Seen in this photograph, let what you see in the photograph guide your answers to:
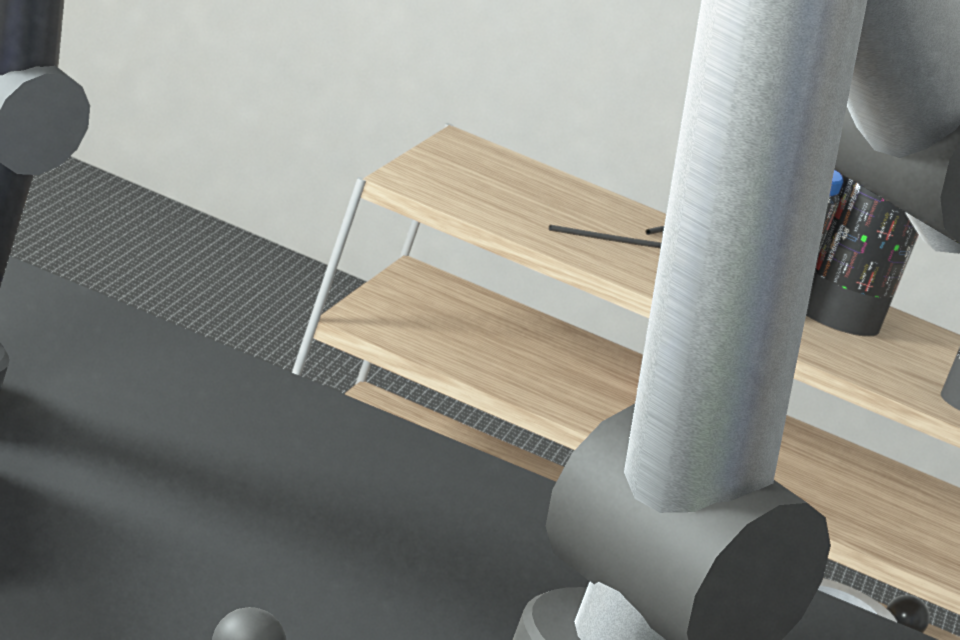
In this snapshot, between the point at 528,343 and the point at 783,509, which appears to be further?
the point at 528,343

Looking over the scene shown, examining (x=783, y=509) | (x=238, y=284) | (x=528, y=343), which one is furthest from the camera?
(x=238, y=284)

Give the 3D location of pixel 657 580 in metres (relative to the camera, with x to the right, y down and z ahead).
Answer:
(0.096, 0.141, 1.651)

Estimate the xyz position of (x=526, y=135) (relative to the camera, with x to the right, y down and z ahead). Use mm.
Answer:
(71, -280, 4621)

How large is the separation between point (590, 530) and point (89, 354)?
42.2 centimetres

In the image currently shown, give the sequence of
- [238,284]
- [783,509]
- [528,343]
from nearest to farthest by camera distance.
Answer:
[783,509]
[528,343]
[238,284]

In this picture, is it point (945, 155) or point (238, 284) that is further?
point (238, 284)

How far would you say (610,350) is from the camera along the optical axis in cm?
296.7

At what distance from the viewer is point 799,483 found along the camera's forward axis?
279.5cm

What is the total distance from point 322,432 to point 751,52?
1.794 feet

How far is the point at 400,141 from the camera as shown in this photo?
4678mm

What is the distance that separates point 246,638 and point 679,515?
24.7cm

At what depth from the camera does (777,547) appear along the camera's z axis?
1661mm

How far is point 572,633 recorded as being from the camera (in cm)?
171.4

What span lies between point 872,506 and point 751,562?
3.844 ft

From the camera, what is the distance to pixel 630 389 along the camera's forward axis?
9.453ft

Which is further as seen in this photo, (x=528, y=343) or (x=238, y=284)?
(x=238, y=284)

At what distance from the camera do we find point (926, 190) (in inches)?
69.14

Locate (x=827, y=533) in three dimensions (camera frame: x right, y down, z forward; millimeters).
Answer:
(193, 118, 1688)

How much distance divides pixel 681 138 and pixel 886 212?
1.20 meters

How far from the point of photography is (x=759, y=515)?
163.7 cm

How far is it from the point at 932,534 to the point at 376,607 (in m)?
1.14

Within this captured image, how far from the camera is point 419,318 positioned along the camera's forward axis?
287.0 cm
